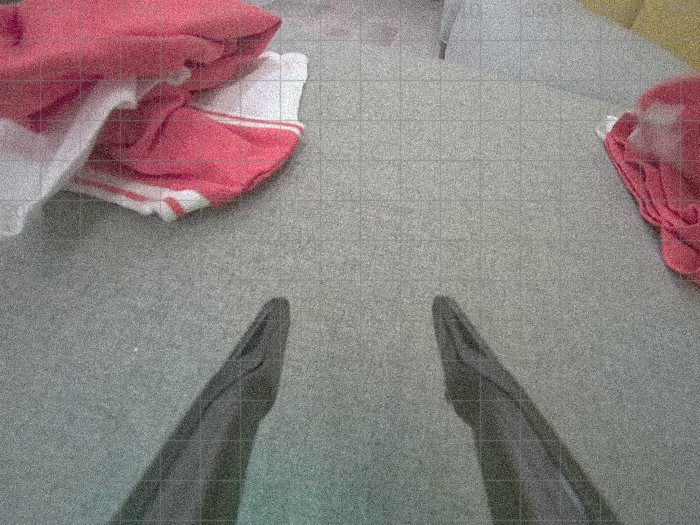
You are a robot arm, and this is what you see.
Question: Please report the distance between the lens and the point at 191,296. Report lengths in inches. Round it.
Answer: 5in

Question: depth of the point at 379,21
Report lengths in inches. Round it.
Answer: 84in

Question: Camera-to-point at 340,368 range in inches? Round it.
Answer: 5in

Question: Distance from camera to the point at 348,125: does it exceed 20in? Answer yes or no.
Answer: No

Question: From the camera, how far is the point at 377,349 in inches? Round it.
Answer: 5in

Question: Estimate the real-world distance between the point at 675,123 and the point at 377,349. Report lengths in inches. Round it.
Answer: 8in

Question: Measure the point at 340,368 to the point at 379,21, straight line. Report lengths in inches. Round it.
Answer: 98in

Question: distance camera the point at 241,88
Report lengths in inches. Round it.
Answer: 9in

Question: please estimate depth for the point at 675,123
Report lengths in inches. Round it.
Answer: 7in

